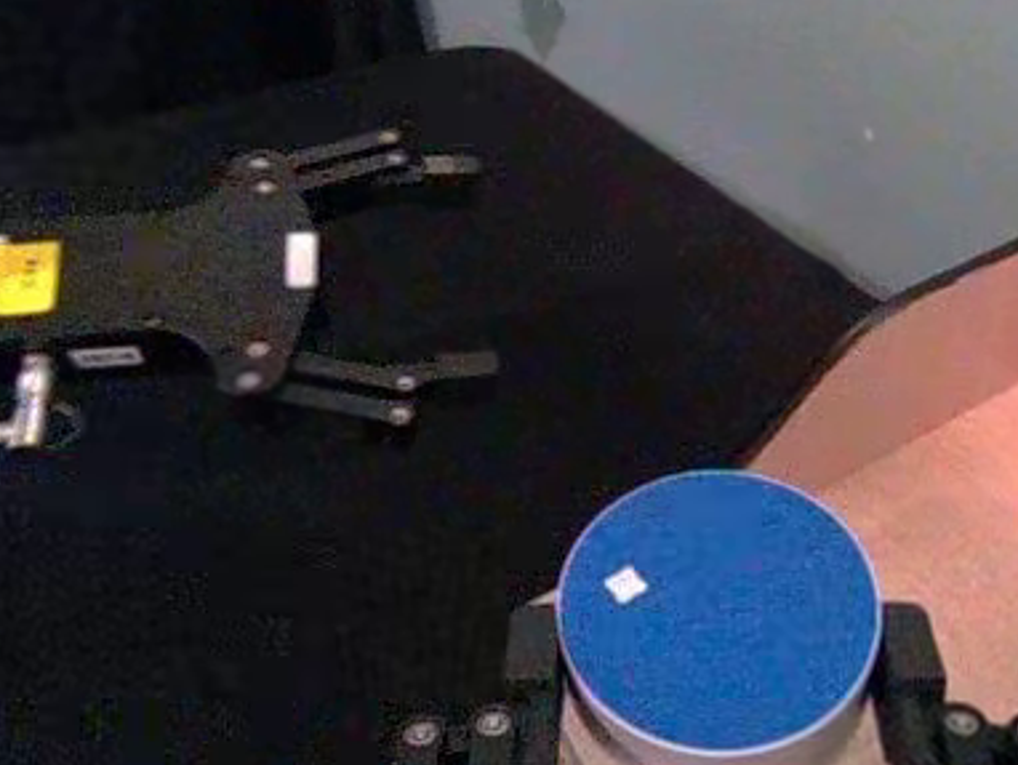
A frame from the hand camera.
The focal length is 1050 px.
- the blue lid located at (720, 619) depth value: 14.8 cm.
- the blue lid located at (720, 619)_width: 4.5 cm.
